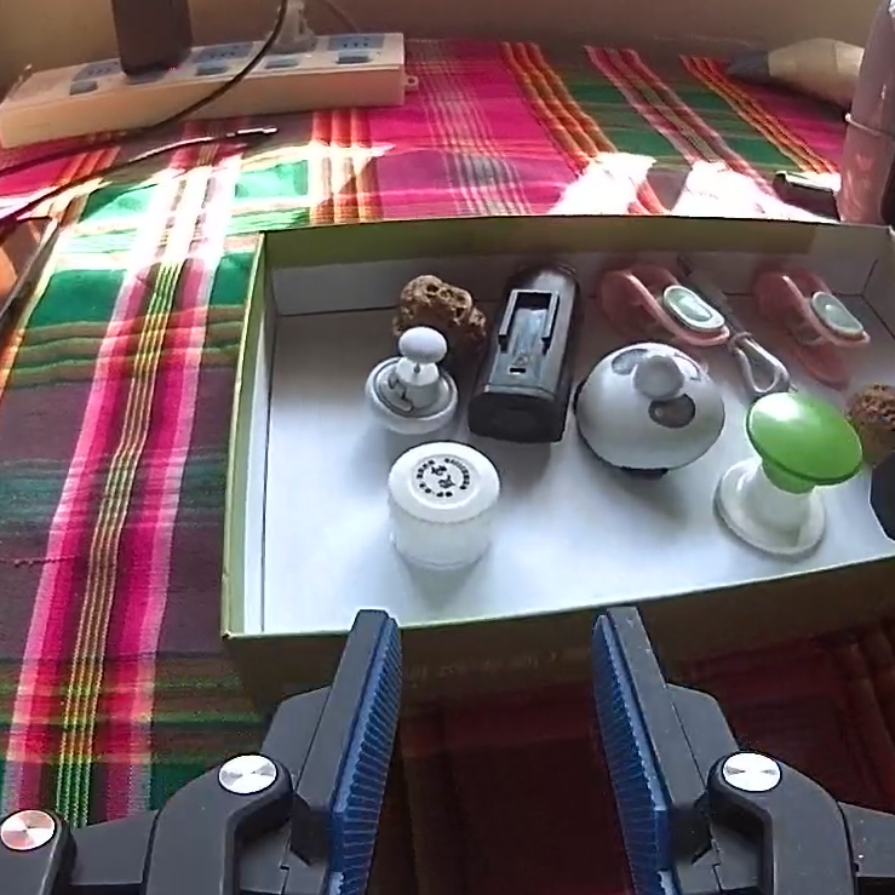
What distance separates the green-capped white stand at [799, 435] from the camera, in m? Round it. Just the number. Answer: 0.18
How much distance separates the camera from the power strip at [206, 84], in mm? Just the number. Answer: 362
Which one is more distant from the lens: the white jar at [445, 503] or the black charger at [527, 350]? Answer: black charger
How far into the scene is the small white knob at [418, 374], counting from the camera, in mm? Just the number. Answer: 203
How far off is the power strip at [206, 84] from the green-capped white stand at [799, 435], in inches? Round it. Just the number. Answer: 14
